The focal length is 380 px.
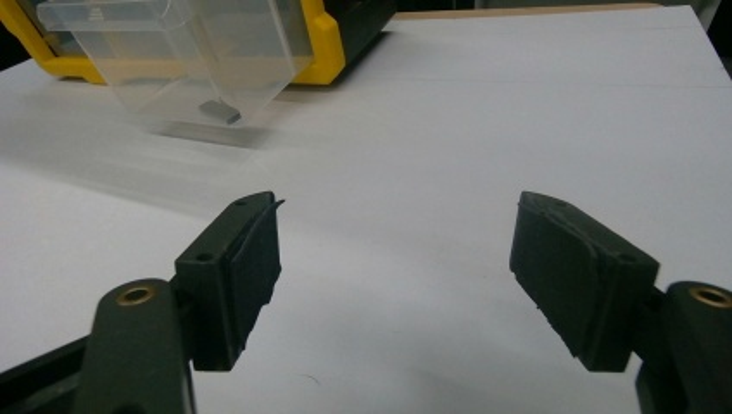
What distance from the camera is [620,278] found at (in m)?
0.068

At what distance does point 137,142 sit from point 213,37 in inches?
5.49

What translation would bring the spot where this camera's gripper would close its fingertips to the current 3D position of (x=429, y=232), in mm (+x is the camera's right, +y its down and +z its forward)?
(22, 6, 69)

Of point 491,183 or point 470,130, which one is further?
point 470,130

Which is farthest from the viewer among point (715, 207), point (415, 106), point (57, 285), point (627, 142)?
point (415, 106)

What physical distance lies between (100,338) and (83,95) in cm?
44.9

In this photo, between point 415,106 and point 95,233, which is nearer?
point 95,233

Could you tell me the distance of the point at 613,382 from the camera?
12.2cm

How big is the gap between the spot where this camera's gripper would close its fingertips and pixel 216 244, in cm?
5.4

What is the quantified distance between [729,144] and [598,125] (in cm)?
6.1

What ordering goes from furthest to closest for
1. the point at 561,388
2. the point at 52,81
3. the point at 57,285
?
the point at 52,81, the point at 57,285, the point at 561,388

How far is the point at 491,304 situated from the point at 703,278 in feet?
0.269

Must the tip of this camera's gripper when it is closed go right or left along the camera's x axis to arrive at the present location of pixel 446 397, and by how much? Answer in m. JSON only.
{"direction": "right", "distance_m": 0.018}

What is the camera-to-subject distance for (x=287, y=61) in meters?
0.264

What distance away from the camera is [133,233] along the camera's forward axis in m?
0.212

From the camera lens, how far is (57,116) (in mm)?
362

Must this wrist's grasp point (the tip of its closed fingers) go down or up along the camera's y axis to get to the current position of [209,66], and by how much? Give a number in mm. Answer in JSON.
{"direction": "up", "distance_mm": 85}

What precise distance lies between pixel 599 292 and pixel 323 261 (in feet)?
0.407

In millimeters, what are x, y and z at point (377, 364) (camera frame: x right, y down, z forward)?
(4, 58, 137)

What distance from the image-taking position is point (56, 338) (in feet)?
0.541

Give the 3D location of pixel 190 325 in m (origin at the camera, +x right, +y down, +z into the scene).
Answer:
(-0.033, 0.022, 0.070)

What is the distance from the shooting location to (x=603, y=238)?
75mm

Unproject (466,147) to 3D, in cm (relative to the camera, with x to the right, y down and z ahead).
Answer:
(6.2, -3.6, 22.8)

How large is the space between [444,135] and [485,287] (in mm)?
117

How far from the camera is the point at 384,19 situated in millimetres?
357

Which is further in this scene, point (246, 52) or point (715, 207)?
point (246, 52)

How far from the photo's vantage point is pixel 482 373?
129mm
